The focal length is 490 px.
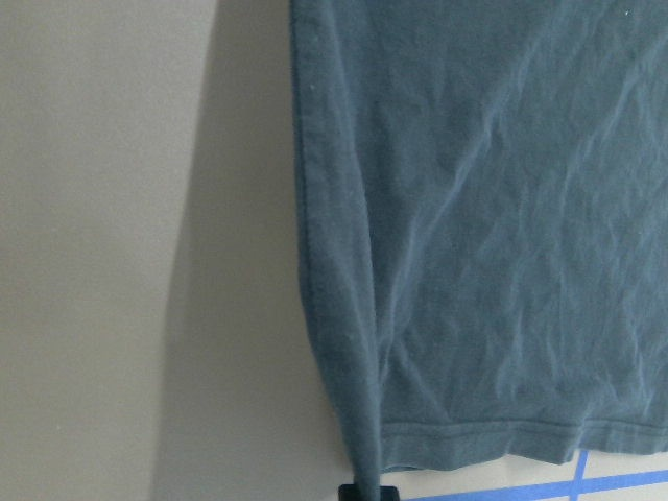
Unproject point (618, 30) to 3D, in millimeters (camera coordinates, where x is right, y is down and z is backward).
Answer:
(165, -129, -281)

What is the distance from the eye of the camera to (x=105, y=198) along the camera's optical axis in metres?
0.154

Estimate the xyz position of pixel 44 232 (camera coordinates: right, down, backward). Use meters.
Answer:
(-0.088, -0.006, -0.146)

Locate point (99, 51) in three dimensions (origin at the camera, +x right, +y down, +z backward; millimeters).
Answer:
(-72, -62, -149)

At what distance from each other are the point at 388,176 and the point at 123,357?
12.5cm

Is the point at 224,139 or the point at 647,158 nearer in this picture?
the point at 224,139

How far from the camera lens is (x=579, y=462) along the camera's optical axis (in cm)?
31.5

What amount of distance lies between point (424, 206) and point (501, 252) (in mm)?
59

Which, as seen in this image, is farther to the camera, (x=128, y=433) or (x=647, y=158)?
(x=647, y=158)

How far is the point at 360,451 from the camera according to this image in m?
0.166

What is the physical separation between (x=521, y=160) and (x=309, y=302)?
14.9cm

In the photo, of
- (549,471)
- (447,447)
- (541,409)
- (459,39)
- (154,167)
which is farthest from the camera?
(549,471)

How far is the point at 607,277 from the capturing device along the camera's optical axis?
302 millimetres

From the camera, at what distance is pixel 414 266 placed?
0.732 feet

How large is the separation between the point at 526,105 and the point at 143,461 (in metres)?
0.235

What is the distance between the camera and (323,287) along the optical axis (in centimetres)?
16.7

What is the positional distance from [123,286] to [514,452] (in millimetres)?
226

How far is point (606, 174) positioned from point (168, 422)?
0.895 ft

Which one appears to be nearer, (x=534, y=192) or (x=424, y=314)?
(x=424, y=314)

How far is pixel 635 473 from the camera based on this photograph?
355 mm

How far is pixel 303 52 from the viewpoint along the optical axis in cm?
17.5

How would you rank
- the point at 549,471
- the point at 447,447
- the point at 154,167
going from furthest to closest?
the point at 549,471 → the point at 447,447 → the point at 154,167

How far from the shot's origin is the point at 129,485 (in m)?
0.168
